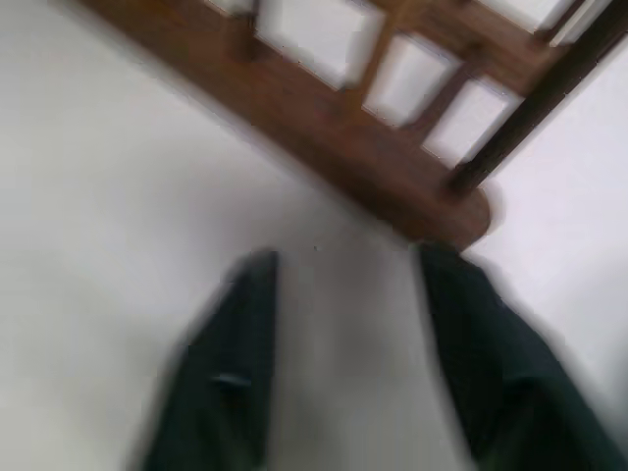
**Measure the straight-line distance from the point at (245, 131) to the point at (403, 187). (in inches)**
2.5

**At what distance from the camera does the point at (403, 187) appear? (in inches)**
4.8

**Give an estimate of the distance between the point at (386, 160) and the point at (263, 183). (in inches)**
1.7

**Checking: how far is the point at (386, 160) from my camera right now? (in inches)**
5.0

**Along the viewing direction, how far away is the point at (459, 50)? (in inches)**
7.5

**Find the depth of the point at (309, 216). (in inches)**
5.3

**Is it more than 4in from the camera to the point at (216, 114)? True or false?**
true

